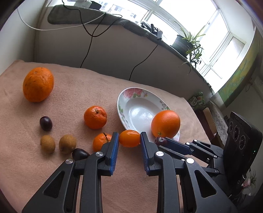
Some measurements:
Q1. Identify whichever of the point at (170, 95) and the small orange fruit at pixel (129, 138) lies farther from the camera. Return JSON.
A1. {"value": "point at (170, 95)"}

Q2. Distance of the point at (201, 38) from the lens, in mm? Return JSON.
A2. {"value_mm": 1007}

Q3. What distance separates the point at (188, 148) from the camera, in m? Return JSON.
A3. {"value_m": 0.139}

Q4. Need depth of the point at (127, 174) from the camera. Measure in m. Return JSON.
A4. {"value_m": 0.141}

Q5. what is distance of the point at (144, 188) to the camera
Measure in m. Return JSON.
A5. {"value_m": 0.132}

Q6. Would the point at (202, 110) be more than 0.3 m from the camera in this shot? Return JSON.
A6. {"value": true}

